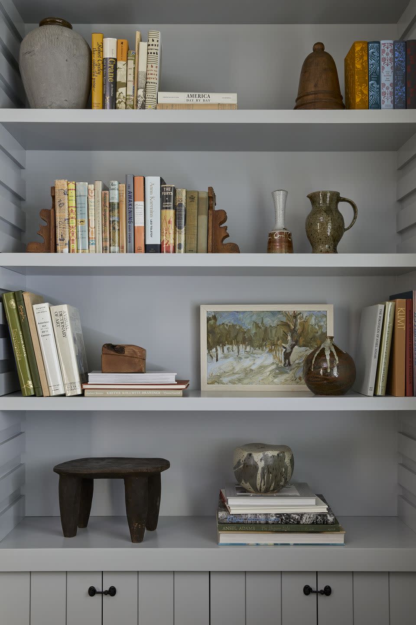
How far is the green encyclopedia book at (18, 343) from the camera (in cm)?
153.8
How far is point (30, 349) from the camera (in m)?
1.539
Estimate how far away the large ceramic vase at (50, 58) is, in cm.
158.4
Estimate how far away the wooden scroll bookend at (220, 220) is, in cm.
161.1
